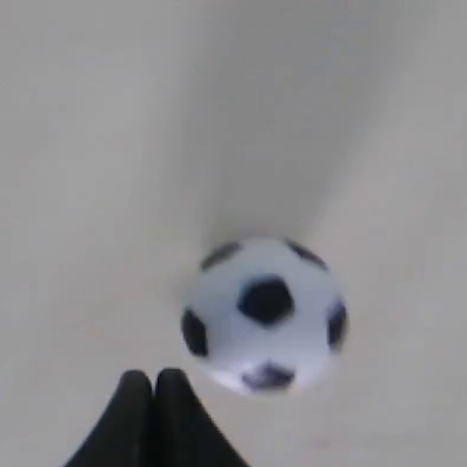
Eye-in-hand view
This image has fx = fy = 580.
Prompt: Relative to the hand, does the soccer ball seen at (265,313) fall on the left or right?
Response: Right.

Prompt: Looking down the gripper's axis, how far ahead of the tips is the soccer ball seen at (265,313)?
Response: 1.2cm.

